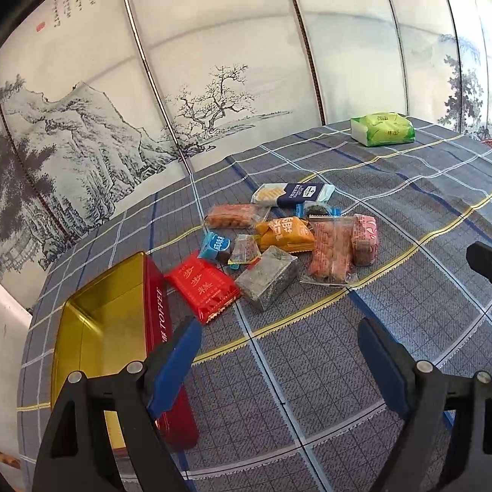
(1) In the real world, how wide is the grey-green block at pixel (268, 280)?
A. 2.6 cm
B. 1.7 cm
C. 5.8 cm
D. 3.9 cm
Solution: D.
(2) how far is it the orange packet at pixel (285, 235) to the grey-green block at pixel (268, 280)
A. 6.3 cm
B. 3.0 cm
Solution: A.
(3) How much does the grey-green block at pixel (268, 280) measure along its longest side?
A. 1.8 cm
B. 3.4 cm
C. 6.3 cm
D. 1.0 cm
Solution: C.
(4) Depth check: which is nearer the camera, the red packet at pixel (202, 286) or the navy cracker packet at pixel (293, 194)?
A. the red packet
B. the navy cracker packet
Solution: A.
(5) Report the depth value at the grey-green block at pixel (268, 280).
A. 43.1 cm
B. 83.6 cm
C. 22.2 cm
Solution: C.
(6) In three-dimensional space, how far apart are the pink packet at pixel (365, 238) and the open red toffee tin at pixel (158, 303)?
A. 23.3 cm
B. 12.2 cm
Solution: A.
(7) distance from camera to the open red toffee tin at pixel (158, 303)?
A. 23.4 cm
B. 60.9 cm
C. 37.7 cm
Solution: A.
